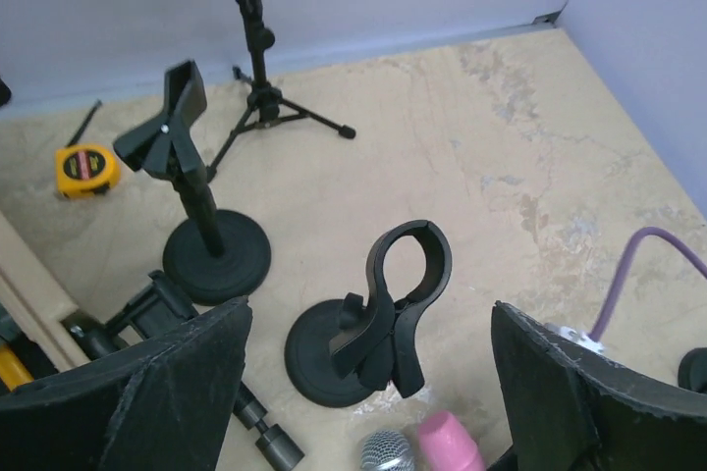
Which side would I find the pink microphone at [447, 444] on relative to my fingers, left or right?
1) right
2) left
1) right
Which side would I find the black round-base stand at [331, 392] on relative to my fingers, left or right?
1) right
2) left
2) left
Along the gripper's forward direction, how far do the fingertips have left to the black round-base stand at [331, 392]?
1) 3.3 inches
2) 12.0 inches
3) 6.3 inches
1) 3.3 inches
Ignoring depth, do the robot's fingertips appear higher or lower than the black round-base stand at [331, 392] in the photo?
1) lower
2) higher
2) higher
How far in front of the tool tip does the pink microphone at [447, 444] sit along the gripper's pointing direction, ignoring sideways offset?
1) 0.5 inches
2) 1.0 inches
2) 1.0 inches
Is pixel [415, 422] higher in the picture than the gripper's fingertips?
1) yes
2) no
2) no
